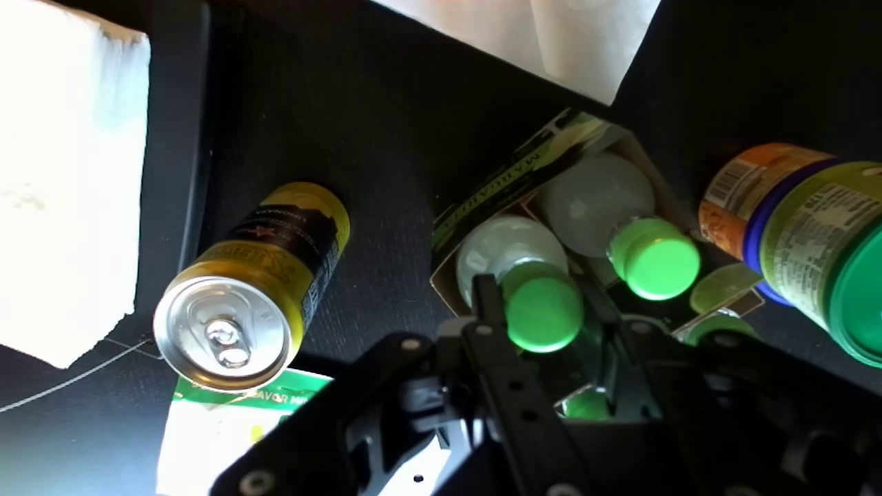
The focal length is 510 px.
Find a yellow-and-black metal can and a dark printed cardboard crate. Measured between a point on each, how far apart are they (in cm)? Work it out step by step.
Yellow-and-black metal can: pixel (255, 275), depth ≈ 20.2 cm
Dark printed cardboard crate: pixel (510, 182), depth ≈ 26.9 cm
Difference in the image plane ≈ 12.0 cm
Depth difference = 26.9 - 20.2 = 6.7 cm
Straight-line distance = √(difference in the image plane² + depth difference²) = √(12.0² + 6.7²) = 13.7 cm
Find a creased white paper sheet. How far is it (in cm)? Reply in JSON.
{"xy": [551, 41], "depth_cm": 28.9}
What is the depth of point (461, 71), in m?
0.305
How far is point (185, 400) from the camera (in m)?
0.360
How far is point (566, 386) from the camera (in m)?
0.204
